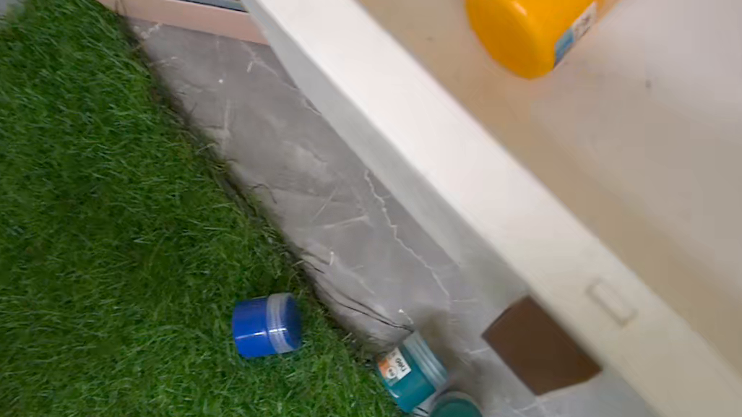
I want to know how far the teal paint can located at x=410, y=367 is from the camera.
About 28.3 centimeters.

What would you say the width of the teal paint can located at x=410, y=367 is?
About 3.4 centimeters.

